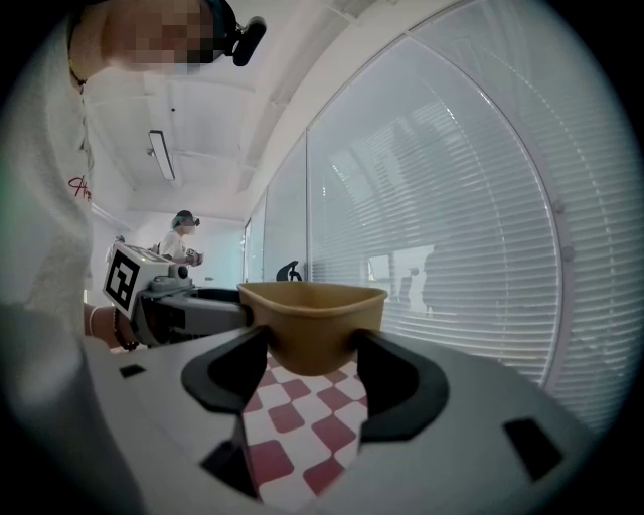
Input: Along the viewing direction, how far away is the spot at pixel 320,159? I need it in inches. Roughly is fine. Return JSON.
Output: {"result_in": 37}
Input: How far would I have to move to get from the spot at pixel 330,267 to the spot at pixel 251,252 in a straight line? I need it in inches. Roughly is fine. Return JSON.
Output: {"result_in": 86}
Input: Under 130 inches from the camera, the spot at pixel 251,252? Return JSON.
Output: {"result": true}
